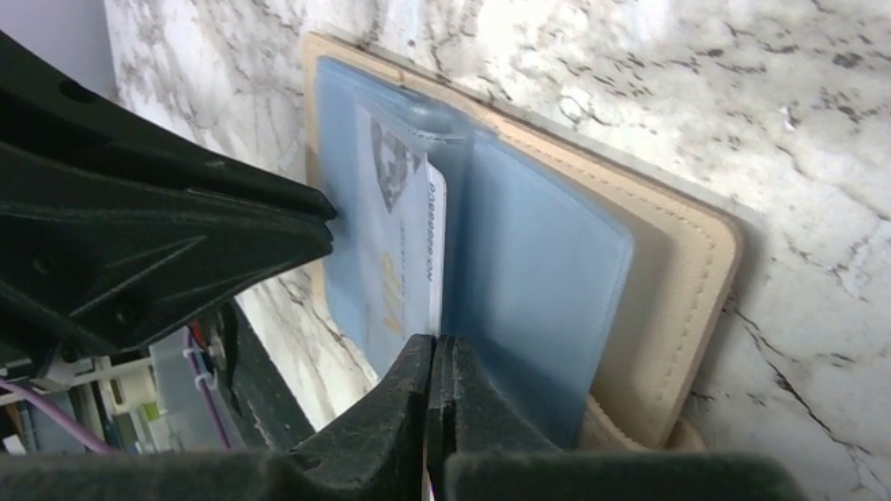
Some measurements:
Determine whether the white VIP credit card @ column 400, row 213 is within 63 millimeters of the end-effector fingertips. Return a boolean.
True
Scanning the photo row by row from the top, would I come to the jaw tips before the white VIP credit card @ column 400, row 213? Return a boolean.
False
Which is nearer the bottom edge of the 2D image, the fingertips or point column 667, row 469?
Point column 667, row 469
